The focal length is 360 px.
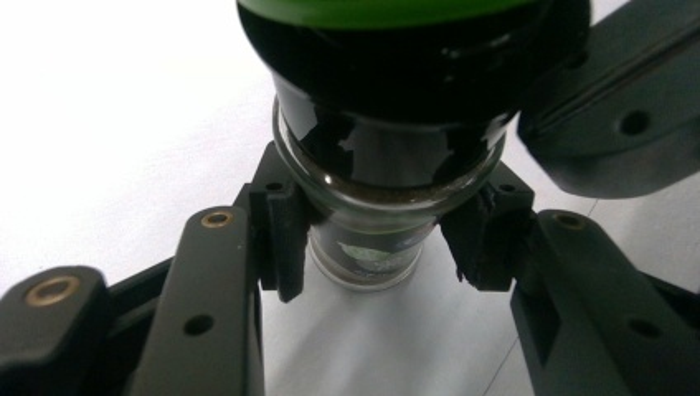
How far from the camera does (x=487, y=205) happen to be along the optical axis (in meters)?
0.06

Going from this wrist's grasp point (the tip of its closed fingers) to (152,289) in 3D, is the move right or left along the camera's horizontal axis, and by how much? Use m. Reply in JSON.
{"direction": "left", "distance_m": 0.032}

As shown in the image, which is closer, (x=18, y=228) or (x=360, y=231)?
(x=360, y=231)

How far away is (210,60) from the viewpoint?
0.17 m

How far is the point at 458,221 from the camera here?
2.82 inches

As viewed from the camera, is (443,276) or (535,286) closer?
(535,286)

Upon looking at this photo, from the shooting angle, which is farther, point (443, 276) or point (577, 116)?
point (443, 276)

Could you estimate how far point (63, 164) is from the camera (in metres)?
0.15

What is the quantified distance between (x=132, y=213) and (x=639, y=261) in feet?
0.63

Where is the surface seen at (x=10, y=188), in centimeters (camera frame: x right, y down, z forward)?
(-13.4, -0.4, 14.1)

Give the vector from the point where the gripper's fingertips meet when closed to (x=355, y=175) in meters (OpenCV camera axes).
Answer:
(-0.004, 0.002, -0.059)

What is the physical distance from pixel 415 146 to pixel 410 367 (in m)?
0.10

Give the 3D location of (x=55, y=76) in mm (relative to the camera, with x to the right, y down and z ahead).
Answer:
(-136, -56, 164)

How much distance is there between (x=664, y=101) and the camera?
41mm

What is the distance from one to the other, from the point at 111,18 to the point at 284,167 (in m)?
0.18

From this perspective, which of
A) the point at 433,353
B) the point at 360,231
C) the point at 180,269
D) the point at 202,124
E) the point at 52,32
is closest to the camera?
the point at 180,269

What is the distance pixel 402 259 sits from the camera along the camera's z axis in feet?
0.28

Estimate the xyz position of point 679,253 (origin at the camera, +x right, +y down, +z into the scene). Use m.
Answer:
(0.123, 0.021, 0.133)

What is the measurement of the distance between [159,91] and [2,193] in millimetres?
72

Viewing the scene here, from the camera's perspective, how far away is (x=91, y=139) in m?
0.15

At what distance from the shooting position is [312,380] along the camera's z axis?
115 mm

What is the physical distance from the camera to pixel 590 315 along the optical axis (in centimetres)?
3.5

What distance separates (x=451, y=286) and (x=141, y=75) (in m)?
0.17

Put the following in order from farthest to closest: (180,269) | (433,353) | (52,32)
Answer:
(52,32)
(433,353)
(180,269)

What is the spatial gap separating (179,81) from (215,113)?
26 millimetres

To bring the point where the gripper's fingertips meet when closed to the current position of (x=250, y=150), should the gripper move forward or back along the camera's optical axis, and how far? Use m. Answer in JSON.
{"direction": "forward", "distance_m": 0.042}

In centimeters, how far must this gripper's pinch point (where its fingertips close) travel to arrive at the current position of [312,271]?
4.1
